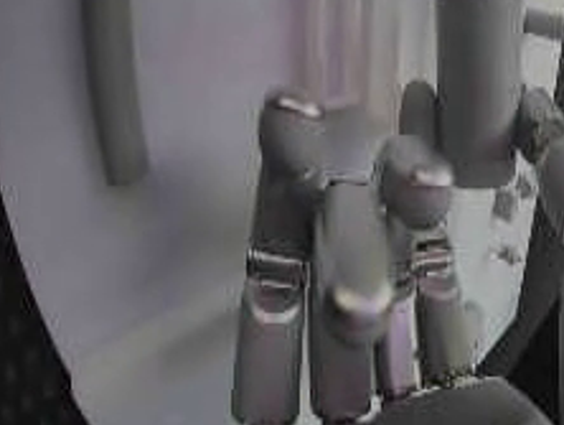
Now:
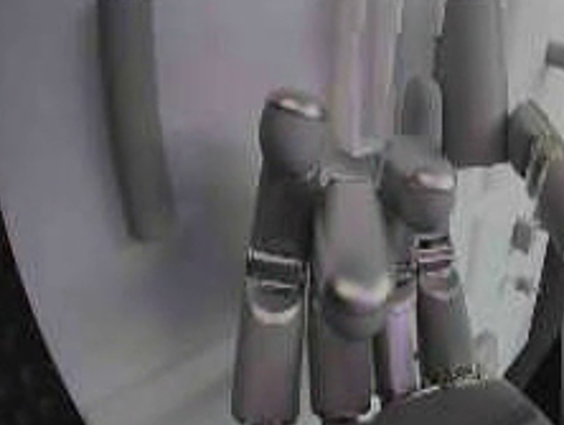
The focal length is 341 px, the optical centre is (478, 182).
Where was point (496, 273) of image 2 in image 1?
[481, 245]
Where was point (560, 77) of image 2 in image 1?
[541, 45]
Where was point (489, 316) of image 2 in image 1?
[474, 289]
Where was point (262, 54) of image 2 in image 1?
[237, 14]
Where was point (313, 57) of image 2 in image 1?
[285, 17]
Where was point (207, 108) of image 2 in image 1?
[185, 64]
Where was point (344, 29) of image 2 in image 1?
out of view
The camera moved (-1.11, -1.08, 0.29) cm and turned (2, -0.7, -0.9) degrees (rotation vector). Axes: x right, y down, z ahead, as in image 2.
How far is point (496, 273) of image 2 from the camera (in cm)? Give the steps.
Match in image 1: (481, 245)
Lens distortion: too large to triangulate
Estimated depth ≈ 27.7 cm
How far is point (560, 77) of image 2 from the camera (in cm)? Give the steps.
Match in image 1: (541, 45)
Lens distortion: too large to triangulate
Estimated depth ≈ 28.1 cm
